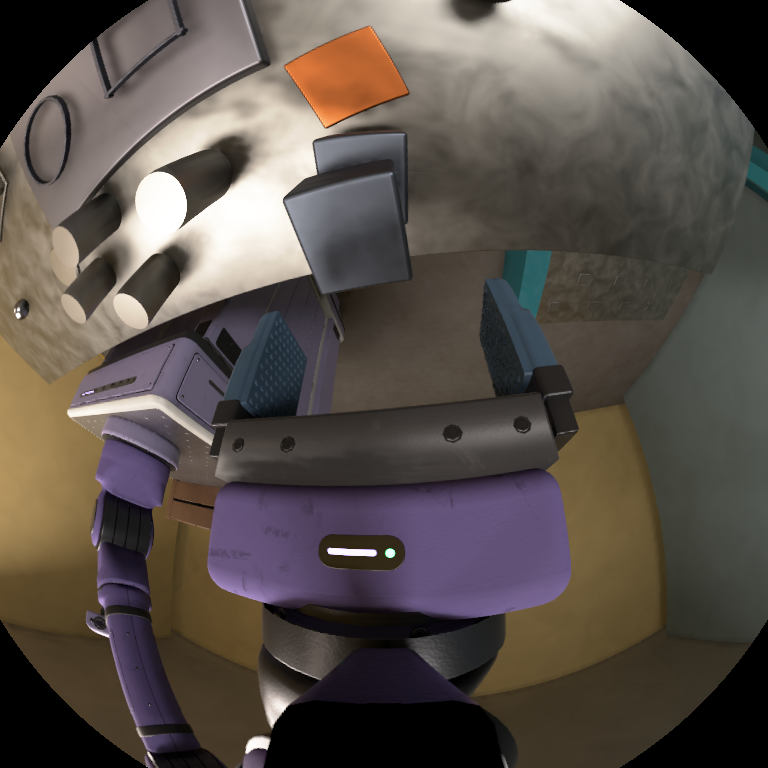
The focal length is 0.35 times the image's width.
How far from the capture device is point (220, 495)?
0.206 feet

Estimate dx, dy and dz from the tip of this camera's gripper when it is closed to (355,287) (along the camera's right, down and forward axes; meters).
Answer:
(-0.018, -0.030, 0.032)

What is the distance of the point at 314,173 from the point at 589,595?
2942 mm

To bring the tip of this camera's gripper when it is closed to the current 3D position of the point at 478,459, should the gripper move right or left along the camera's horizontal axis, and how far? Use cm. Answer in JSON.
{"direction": "right", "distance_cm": 2.2}

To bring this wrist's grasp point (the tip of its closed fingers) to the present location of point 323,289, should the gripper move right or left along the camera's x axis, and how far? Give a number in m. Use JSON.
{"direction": "left", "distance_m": 0.038}

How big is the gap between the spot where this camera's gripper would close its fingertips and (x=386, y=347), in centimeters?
148.3

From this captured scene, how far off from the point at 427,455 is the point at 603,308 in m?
1.576

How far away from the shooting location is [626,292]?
952 millimetres

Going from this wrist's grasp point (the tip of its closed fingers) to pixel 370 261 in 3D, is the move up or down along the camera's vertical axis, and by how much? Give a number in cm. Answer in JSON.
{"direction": "up", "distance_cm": 4.0}

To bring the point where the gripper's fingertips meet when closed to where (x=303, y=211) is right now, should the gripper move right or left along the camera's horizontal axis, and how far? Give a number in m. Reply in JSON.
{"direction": "left", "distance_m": 0.042}

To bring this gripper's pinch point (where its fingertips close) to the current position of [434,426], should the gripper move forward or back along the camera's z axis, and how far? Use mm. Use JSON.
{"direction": "back", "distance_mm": 63}

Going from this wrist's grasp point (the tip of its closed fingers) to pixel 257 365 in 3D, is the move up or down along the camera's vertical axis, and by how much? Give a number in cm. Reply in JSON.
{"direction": "down", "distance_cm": 2.3}

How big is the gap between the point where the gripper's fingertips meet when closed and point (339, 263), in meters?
0.051

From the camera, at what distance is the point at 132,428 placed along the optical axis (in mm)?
334

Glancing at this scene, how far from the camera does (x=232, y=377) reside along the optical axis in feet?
0.323

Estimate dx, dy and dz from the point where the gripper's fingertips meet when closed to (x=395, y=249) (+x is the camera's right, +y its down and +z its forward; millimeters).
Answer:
(6, -45, 11)

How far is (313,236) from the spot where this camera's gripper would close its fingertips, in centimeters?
6.4

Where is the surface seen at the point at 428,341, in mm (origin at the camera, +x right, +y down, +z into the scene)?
(259, -248, 1555)

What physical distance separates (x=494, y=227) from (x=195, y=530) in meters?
3.589

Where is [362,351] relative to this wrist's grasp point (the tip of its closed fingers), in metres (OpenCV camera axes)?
(-0.130, -0.166, 1.500)
